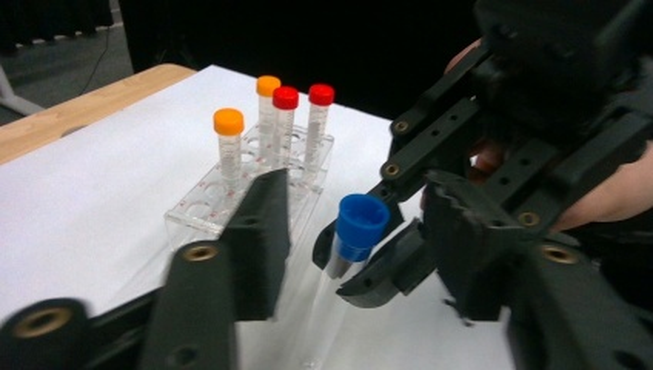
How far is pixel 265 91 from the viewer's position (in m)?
0.290

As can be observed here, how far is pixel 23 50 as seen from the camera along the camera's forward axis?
184.5cm

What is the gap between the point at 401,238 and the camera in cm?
12.3

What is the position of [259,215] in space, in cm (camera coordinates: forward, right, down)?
(7.9, -1.6, 0.7)

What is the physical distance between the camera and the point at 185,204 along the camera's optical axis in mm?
235

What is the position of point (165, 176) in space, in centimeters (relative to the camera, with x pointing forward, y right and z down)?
(35.5, -17.1, -1.0)

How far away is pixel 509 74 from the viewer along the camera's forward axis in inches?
5.37

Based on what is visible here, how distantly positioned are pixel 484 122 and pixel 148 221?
28.9 cm

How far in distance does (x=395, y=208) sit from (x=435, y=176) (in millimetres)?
53

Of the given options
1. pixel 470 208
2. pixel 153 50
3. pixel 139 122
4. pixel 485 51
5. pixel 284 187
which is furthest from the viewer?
pixel 153 50

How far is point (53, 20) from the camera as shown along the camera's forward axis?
6.269 ft

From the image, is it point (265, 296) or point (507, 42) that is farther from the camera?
point (507, 42)

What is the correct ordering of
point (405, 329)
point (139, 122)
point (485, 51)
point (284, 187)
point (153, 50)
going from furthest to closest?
point (153, 50)
point (139, 122)
point (405, 329)
point (485, 51)
point (284, 187)

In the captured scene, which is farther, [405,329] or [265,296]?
[405,329]

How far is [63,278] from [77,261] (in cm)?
1.6

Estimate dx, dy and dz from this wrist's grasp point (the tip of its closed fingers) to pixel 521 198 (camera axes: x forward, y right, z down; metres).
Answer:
(0.006, 0.060, -0.003)

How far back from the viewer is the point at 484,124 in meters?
0.146

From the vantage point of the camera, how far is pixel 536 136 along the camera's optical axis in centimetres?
12.7

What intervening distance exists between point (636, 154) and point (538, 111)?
3.4 cm

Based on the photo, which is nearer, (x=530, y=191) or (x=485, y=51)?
(x=530, y=191)

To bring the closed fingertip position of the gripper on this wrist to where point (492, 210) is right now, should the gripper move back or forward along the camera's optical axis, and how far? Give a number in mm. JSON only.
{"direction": "back", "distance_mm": 41}

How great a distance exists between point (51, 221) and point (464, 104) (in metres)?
0.339

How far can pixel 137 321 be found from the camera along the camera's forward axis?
6.4 centimetres

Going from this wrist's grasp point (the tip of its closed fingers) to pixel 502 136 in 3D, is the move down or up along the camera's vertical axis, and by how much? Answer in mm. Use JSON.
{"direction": "up", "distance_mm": 29}

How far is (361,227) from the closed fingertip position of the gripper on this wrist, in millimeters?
11

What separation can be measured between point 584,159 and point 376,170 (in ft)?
1.032

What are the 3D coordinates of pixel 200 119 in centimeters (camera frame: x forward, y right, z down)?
(45.0, -16.9, -8.9)
